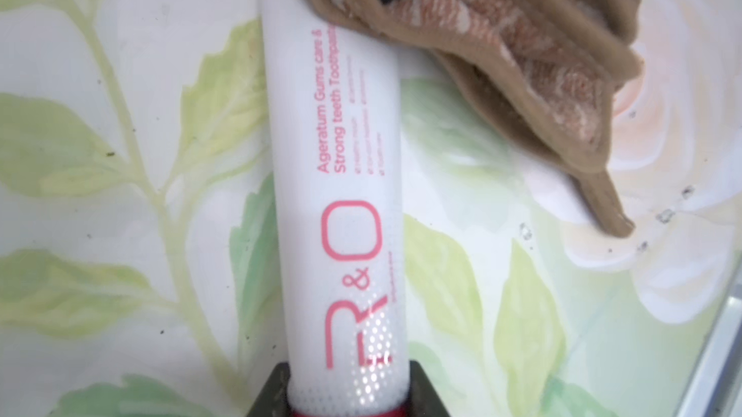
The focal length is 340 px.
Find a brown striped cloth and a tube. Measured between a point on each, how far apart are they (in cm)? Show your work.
Brown striped cloth: pixel (521, 13), depth ≈ 10.0 cm
Tube: pixel (332, 70), depth ≈ 9.4 cm
Difference in the image plane ≈ 5.8 cm
Depth difference = 10.0 − 9.4 = 0.6 cm
Total distance = √(difference in the image plane² + depth difference²) = √(5.8² + 0.6²) = 5.8 cm
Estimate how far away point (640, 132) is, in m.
0.131
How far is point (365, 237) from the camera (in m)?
0.086
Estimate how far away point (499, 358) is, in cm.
11.1
